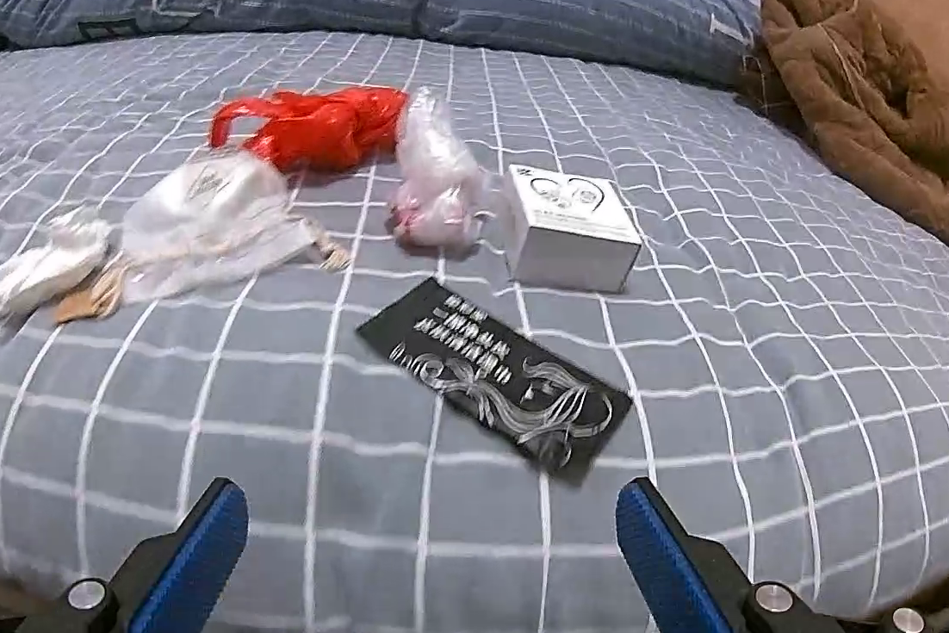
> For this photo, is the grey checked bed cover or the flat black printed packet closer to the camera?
The grey checked bed cover sits closer.
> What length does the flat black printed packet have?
I make the flat black printed packet about 11.9 cm.
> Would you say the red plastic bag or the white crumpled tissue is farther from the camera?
The red plastic bag is further away.
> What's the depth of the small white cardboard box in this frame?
That's 28.0 cm.
